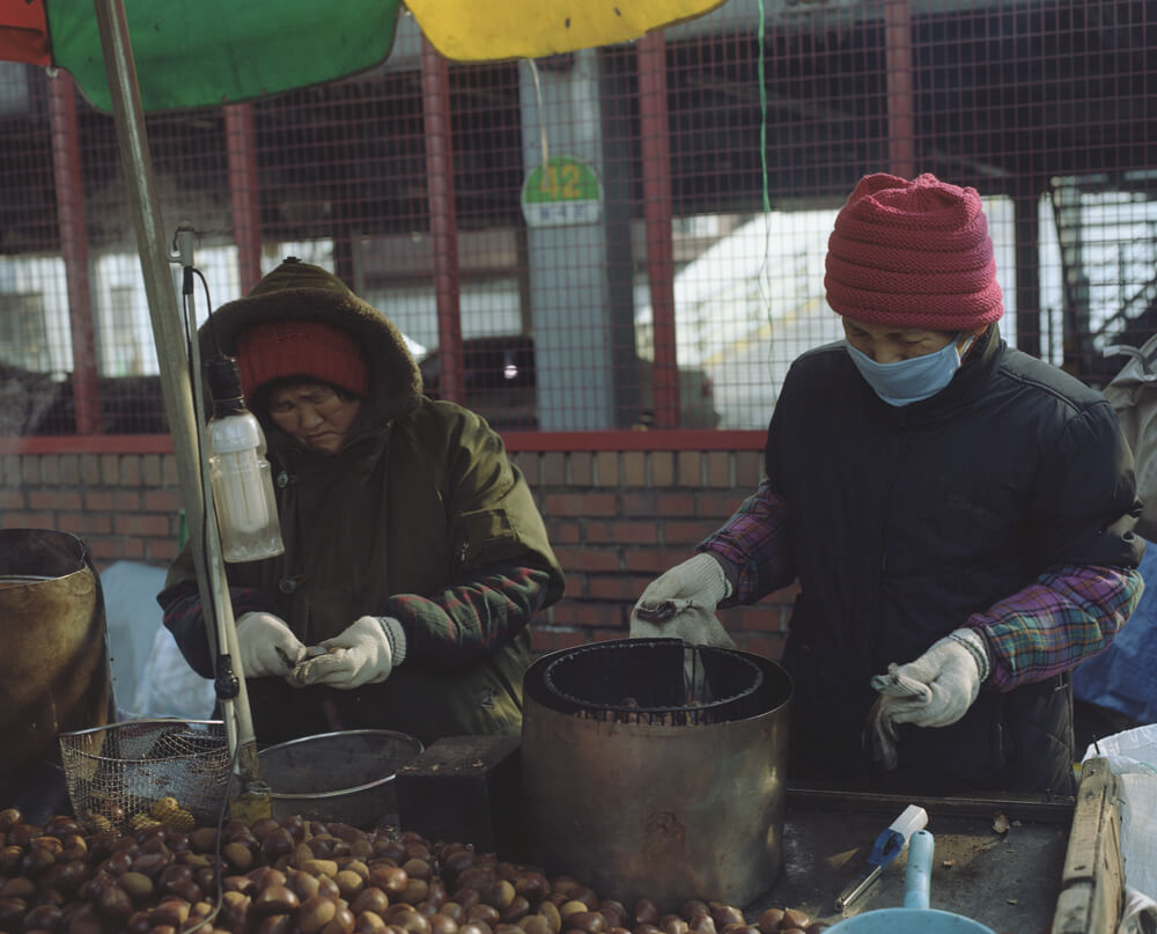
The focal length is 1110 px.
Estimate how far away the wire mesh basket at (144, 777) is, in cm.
182.1
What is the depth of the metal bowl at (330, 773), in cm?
210.7
